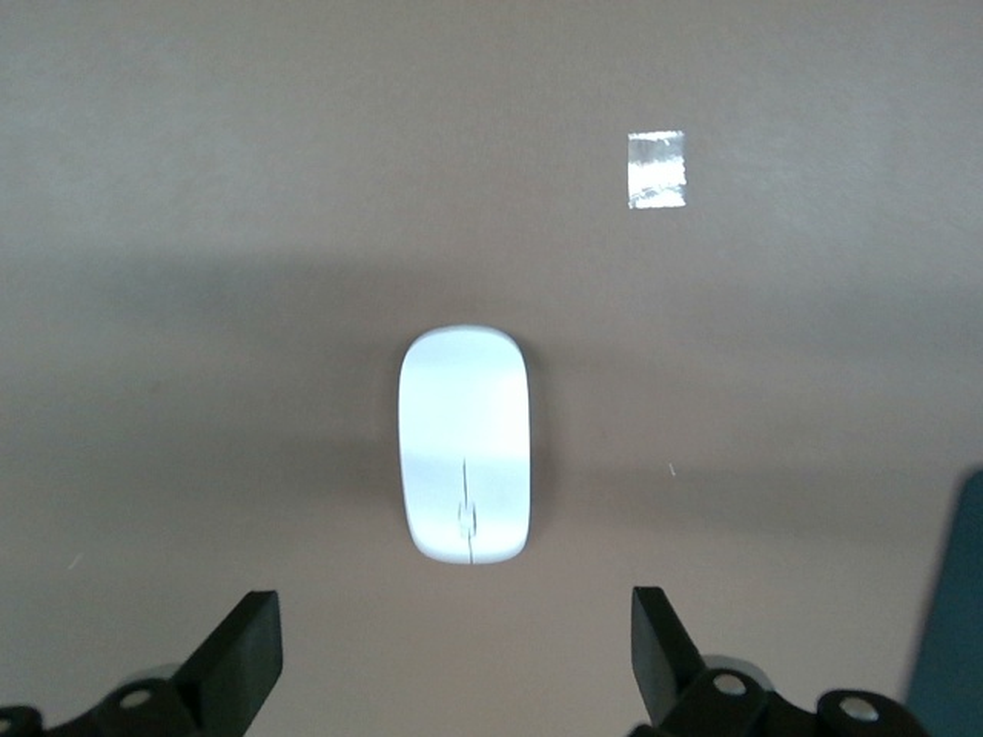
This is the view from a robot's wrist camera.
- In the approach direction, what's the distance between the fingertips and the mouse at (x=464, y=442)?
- 11.1 centimetres
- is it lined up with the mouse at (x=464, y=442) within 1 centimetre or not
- no
